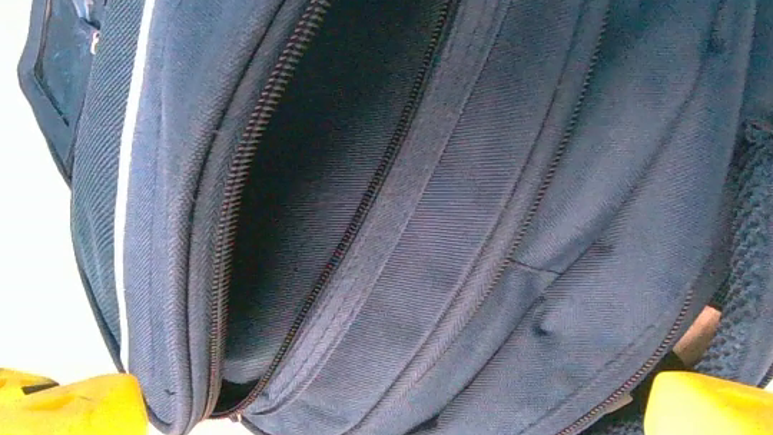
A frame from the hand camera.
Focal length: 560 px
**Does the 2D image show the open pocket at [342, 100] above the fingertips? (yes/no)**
Yes.

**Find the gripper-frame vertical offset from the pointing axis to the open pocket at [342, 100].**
Up 3.2 cm.

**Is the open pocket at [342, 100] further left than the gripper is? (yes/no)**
Yes.

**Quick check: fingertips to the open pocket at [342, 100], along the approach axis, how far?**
6.3 cm.

